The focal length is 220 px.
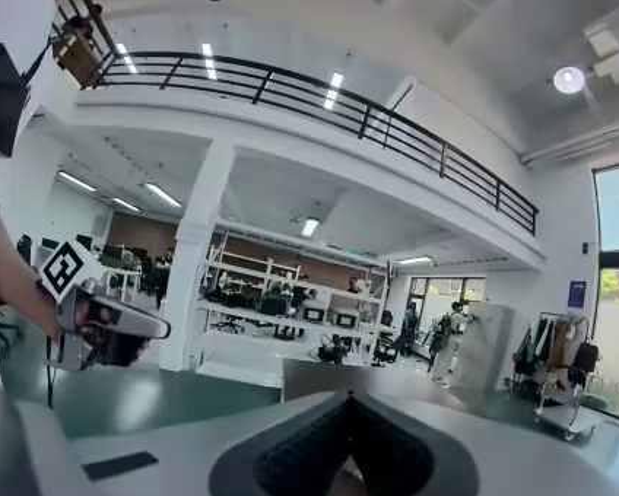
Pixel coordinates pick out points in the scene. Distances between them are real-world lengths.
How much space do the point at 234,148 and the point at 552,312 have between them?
5607 mm

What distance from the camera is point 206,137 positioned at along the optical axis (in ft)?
7.678

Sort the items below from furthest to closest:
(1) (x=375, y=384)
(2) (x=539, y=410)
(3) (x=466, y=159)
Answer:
(3) (x=466, y=159) → (2) (x=539, y=410) → (1) (x=375, y=384)

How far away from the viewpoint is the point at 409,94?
135.54 inches

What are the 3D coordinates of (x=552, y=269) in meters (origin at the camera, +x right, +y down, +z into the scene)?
(4.609, 0.234, 2.659)

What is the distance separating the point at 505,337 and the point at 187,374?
5.513 meters

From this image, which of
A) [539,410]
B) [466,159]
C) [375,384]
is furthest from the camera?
[466,159]

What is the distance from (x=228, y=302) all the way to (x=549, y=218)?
5.987 meters

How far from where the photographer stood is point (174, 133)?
2336 millimetres

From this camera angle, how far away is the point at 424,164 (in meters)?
2.917

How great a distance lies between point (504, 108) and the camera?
3312 millimetres

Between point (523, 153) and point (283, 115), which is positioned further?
point (523, 153)

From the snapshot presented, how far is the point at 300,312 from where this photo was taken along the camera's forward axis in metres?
2.465

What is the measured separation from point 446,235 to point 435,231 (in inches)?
9.99

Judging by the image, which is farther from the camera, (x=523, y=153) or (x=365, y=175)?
(x=523, y=153)

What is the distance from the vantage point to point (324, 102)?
295.9cm

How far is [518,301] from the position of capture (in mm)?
3217

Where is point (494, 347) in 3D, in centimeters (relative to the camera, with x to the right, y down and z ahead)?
(365.0, 193.8, 312.3)

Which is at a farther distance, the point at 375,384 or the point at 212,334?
the point at 212,334

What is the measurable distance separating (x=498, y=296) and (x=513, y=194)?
232.6 cm

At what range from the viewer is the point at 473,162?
303.4cm

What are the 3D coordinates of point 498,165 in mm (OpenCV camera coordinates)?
(3689, -1829, 3367)

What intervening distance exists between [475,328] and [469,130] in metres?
4.213
